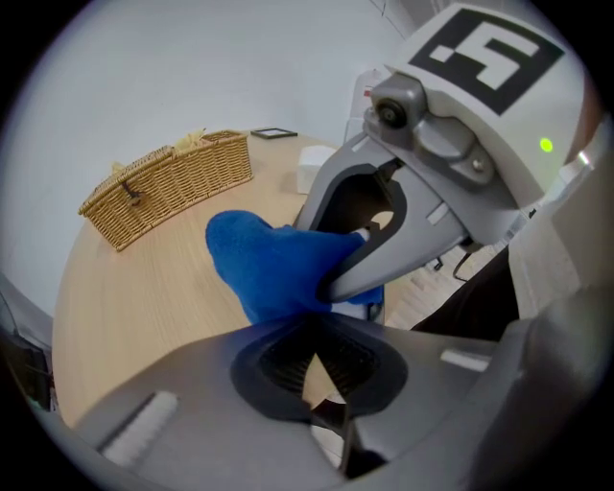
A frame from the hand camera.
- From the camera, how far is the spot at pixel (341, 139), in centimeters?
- About 126.4 cm
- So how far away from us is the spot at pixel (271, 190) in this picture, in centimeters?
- About 24.8 cm
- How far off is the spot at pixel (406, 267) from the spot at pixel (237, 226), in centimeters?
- About 11.6 cm
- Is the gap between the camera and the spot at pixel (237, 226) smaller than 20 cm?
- Yes
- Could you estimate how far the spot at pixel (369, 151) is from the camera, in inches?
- About 3.8 in
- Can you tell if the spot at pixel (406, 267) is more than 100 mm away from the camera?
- No
